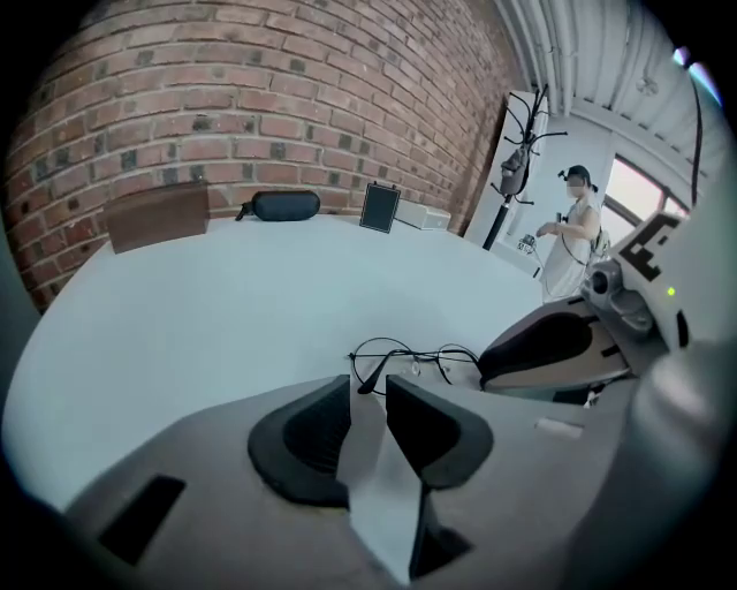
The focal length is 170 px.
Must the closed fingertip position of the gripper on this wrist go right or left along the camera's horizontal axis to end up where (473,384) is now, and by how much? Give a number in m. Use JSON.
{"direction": "right", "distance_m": 0.090}

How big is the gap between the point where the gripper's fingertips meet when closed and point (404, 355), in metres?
0.047

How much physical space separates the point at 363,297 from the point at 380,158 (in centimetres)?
58.1

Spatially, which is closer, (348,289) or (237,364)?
(237,364)

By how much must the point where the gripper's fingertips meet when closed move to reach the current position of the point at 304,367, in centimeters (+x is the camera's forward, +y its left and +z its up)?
(1.1, 5.6, -0.3)

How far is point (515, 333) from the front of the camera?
121 millimetres

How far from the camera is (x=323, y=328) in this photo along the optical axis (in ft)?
0.506

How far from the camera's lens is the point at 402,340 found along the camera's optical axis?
0.540 feet

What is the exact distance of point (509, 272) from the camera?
484 mm

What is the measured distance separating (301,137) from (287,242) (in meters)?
0.322

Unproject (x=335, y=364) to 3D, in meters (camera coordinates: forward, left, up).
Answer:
(0.129, 0.026, -0.057)

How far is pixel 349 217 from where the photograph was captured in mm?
544

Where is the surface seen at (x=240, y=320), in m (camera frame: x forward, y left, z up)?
(0.136, 0.117, -0.027)

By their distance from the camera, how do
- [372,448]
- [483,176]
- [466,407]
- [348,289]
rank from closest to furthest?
[466,407], [372,448], [348,289], [483,176]

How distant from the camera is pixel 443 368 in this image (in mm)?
146

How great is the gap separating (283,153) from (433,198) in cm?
77.9

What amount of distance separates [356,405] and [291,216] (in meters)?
0.416

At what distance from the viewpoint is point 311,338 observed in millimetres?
143

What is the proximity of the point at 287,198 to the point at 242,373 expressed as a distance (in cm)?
38.2

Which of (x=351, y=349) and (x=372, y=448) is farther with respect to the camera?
(x=351, y=349)

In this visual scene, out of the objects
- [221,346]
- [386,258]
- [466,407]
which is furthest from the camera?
[386,258]

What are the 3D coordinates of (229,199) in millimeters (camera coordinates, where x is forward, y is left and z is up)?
(332, 344, 227)

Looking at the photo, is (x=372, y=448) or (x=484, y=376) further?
(x=484, y=376)

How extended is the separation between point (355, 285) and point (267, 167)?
1.332ft

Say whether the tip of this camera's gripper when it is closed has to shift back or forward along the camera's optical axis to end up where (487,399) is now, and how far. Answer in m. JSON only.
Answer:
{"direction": "back", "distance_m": 0.051}

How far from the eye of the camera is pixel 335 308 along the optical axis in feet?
0.595

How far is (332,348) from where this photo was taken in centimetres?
14.0
